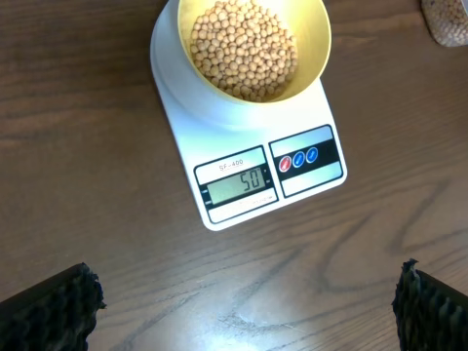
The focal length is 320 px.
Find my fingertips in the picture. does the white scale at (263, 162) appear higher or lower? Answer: Higher.
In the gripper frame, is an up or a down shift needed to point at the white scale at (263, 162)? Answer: Down.
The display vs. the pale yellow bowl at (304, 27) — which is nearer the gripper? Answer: The display.
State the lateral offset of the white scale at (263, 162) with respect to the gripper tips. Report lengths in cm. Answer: 1.3 cm right.
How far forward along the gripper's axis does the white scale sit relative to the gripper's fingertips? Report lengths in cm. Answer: 19.9 cm.
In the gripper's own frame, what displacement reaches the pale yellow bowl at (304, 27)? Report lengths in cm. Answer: 4.7 cm right, 6.7 cm up, 22.8 cm forward.
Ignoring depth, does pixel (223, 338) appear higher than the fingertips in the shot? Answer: No.
